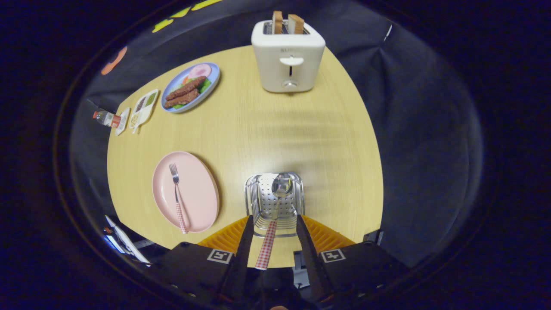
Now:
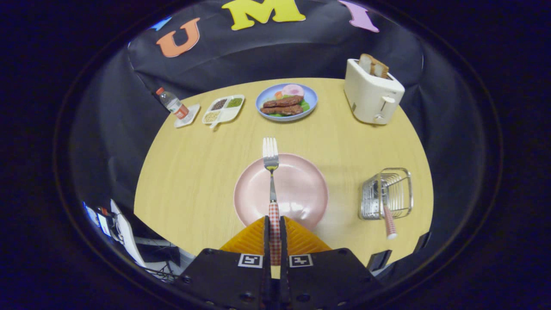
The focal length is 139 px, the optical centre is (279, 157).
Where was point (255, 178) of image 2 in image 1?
[165, 177]
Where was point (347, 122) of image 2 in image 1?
[252, 95]
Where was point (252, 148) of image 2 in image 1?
[161, 146]
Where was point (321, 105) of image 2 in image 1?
[225, 81]
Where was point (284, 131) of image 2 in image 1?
[184, 122]
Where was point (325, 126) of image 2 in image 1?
[223, 107]
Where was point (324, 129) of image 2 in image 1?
[221, 110]
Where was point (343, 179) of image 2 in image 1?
[236, 171]
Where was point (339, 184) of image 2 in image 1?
[233, 176]
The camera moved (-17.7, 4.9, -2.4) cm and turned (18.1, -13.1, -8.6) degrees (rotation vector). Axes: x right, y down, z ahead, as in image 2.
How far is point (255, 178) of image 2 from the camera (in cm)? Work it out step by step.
In image 1: (165, 177)
Lens distortion: too large to triangulate
Estimated depth ≈ 31.1 cm
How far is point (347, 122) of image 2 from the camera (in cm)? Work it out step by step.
In image 1: (252, 95)
Lens distortion: too large to triangulate
Estimated depth ≈ 36.8 cm
